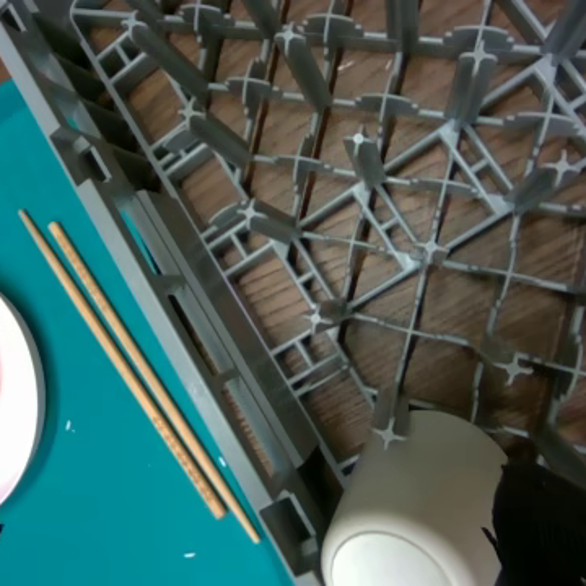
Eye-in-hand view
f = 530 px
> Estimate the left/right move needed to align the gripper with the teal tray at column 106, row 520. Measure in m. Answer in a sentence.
The off-center distance of the teal tray at column 106, row 520 from the gripper centerline is 0.090 meters left.
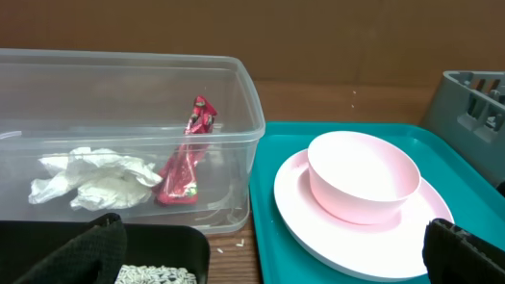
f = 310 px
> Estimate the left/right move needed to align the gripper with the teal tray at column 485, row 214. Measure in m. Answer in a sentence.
The off-center distance of the teal tray at column 485, row 214 from the gripper centerline is 0.246 meters right.
